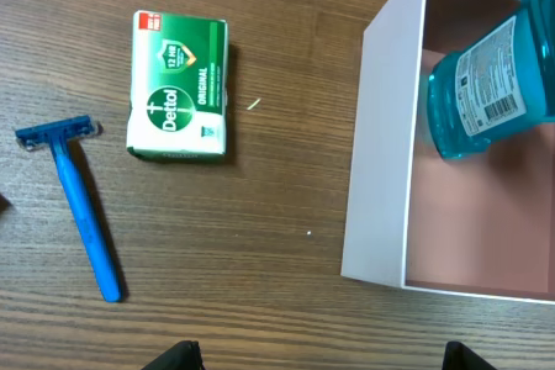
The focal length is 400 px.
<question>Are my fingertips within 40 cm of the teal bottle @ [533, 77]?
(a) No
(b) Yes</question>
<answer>b</answer>
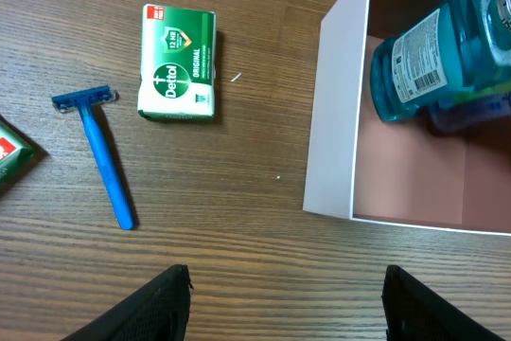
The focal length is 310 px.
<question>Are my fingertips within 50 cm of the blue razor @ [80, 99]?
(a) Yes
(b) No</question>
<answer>a</answer>
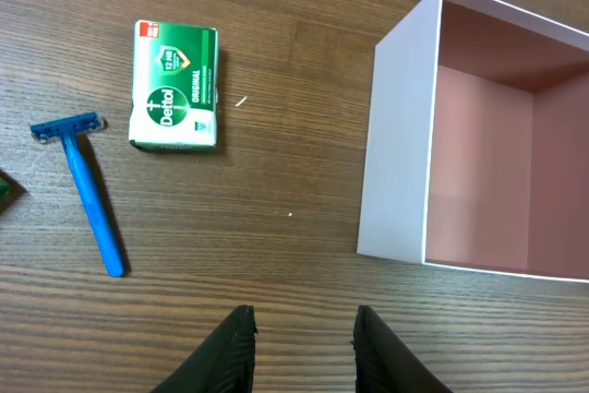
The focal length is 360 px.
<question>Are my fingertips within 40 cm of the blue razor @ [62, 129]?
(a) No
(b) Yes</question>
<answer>b</answer>
